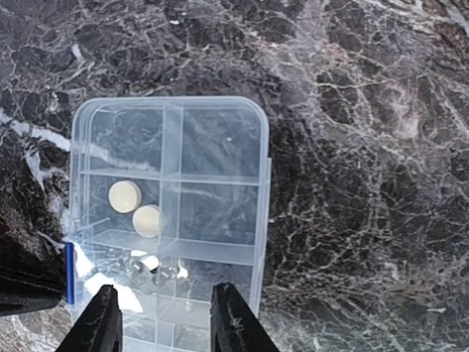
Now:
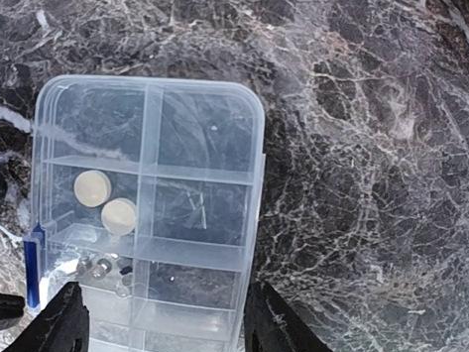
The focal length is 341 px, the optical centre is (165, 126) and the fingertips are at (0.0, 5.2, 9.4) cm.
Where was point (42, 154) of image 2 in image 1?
[79, 168]
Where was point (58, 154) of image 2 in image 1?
[93, 167]
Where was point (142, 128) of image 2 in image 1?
[162, 140]
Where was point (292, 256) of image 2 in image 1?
[306, 254]
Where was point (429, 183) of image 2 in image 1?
[439, 180]
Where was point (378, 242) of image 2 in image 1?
[390, 239]
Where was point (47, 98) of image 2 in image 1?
[82, 119]
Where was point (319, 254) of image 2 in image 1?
[332, 252]
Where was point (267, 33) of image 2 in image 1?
[271, 50]
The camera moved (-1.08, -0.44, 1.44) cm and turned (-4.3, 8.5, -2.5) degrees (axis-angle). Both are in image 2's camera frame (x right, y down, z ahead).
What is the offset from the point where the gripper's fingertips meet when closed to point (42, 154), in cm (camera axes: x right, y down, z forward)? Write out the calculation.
Same point in image 1: (79, 168)
Lens distortion: too large to triangulate
Depth by eye ≈ 11.3 cm
Right of the camera ≈ -4.3 cm
Down from the camera ≈ 1.0 cm
Offset = (right, down, depth) - fingertips = (-4.3, 1.0, 11.3) - (0.0, 5.2, 9.4) = (-4.3, -4.2, 1.9) cm
Between the fingers? no
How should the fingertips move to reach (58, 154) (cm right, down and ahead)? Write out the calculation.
Same point in image 1: (93, 167)
Lens distortion: too large to triangulate
Depth by eye ≈ 11.4 cm
Right of the camera = (x - centre x) · depth / focal length = (58 - 165) · 11.4 / 341 = -3.6 cm
Down from the camera = (y - centre y) · depth / focal length = (154 - 126) · 11.4 / 341 = 0.9 cm
Offset = (right, down, depth) - fingertips = (-3.6, 0.9, 11.4) - (0.0, 5.2, 9.4) = (-3.6, -4.3, 2.0) cm
Between the fingers? no
